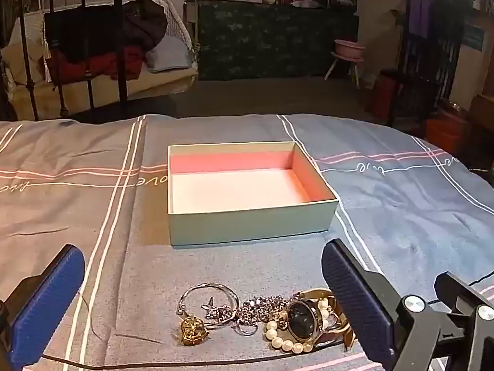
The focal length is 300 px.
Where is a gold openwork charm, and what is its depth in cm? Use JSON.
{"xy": [194, 332], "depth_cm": 22.8}
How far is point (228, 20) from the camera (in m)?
2.442
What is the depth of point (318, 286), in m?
0.276
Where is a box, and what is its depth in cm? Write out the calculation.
Pixel: (256, 190)
Endpoints: (168, 195), (332, 190)
Size in pixels = √((332 - 168)² + (195 - 190)²) = 164 px
Actual size ≈ 22.4 cm
Distance = focal length · actual size / size in pixels = 300 · 22.4 / 164 = 41.0 cm
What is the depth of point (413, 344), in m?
0.046
